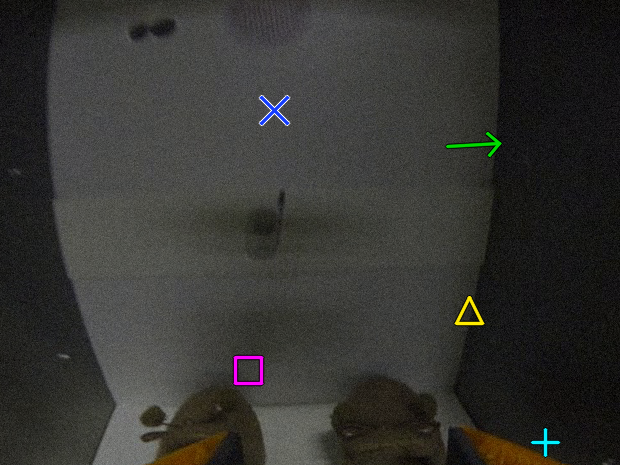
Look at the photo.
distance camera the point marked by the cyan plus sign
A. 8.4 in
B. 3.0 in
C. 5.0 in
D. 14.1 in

A.

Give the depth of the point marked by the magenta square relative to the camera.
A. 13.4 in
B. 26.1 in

A.

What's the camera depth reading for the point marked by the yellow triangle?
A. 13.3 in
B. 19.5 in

A.

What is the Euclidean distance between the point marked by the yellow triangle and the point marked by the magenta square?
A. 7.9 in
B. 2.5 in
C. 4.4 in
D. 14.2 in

A.

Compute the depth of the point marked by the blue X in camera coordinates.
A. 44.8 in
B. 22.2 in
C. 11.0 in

C.

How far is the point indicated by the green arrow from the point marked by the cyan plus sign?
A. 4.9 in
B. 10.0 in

B.

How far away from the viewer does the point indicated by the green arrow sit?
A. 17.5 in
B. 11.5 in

B.

